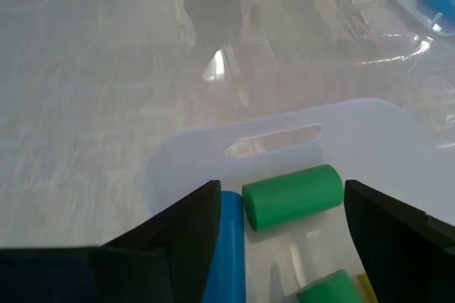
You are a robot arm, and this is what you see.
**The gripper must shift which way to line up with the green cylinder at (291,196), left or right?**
Right

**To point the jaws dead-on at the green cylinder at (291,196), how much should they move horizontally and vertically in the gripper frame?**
1.1 cm right and 2.9 cm down

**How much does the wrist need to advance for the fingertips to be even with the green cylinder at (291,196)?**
Approx. 5.1 cm

